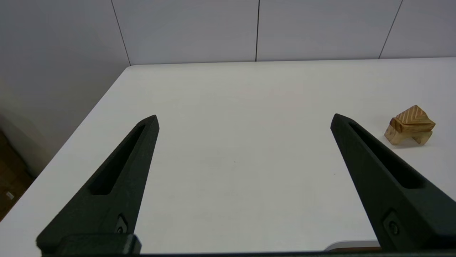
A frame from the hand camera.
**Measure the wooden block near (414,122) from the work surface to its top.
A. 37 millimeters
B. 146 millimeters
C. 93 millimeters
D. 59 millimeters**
D. 59 millimeters

